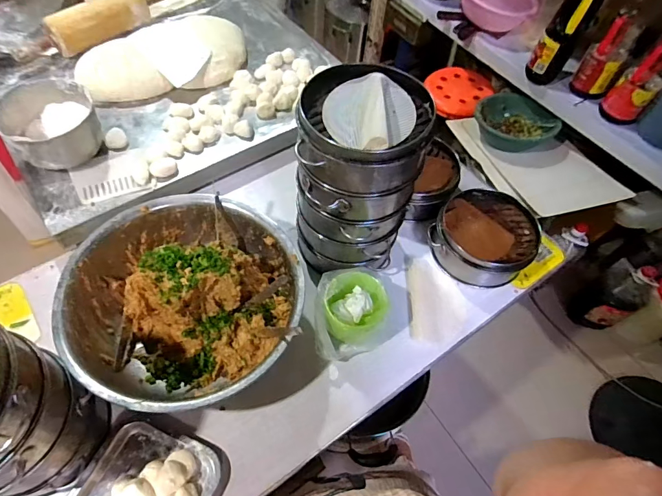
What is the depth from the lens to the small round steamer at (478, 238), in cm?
77.9
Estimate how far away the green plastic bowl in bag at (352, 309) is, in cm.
69.1
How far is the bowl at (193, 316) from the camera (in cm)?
66.0
